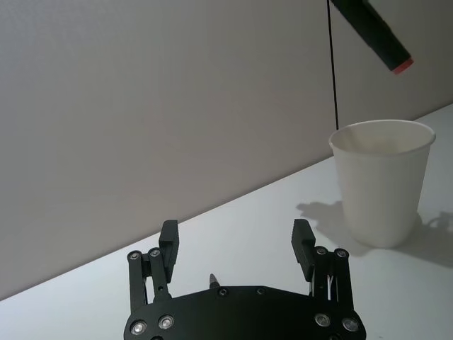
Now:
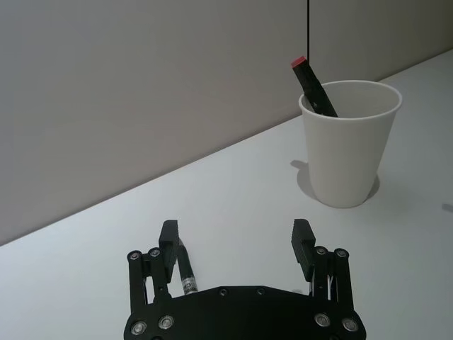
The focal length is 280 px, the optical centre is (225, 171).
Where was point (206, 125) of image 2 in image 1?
[239, 166]
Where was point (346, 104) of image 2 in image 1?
[377, 142]
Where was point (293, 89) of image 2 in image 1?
[323, 131]
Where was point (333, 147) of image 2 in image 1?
[367, 183]
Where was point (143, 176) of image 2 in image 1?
[179, 215]
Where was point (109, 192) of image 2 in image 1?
[147, 230]
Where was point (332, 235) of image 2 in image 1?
[373, 275]
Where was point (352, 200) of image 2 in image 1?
[391, 238]
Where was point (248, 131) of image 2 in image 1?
[280, 172]
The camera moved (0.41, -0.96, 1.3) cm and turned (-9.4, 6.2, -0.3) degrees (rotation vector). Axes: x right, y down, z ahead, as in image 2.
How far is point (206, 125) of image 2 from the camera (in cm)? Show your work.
Same point in image 1: (239, 166)
Lens distortion: small
Without the rotation = (239, 166) rotated by (9.4, -6.2, 0.3) degrees = (209, 119)
Parallax in y = 119 - 125 = -6 px, too small to triangulate
Depth ≈ 41.6 cm
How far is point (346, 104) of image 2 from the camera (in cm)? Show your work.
Same point in image 1: (377, 142)
Lens distortion: small
Without the rotation = (377, 142) rotated by (9.4, -6.2, 0.3) degrees = (344, 98)
Parallax in y = 98 - 104 = -6 px, too small to triangulate
Depth ≈ 29.5 cm
